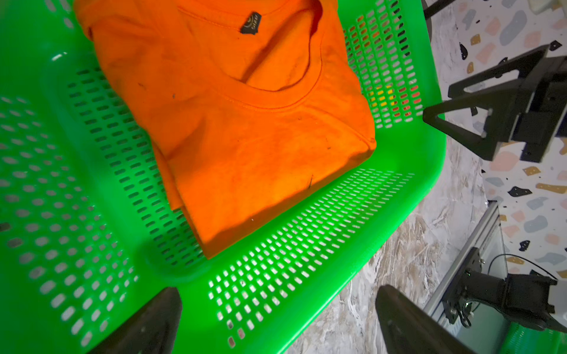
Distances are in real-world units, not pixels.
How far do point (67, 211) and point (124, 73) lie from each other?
8.7cm

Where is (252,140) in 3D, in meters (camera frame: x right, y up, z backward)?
(-0.024, 0.034, -0.174)

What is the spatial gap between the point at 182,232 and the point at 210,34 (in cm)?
15.9

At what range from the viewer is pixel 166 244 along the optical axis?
170 millimetres

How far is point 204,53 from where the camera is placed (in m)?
0.154

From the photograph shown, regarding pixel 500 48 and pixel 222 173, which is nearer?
pixel 222 173

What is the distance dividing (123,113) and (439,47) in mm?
605

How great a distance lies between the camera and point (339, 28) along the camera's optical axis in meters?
0.226

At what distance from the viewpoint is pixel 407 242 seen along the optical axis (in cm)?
37.1

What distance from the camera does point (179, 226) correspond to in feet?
0.575

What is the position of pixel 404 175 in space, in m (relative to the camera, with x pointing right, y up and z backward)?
(0.144, 0.007, -0.231)

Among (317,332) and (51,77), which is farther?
(317,332)

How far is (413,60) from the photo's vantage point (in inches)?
8.75

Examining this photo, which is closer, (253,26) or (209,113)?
(209,113)

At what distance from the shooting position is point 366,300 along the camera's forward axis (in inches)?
12.28

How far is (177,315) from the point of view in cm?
8.9

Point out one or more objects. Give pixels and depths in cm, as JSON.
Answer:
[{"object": "small dark label", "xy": [251, 22], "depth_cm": 18.0}]

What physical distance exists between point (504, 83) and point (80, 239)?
33.5 cm
